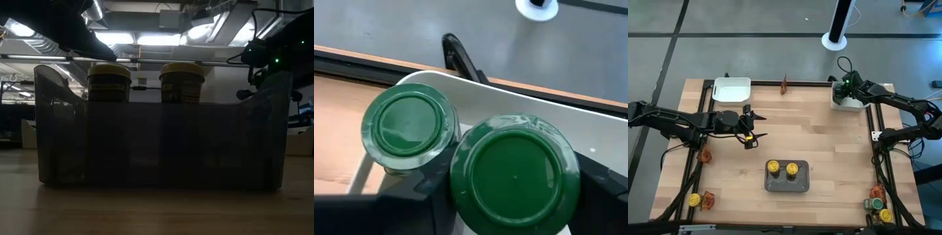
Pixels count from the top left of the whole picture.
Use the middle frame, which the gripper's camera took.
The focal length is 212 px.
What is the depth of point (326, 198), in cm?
3.5
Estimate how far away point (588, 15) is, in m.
1.472
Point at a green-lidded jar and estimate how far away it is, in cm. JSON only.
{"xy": [514, 173], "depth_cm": 7.1}
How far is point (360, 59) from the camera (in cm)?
21.7
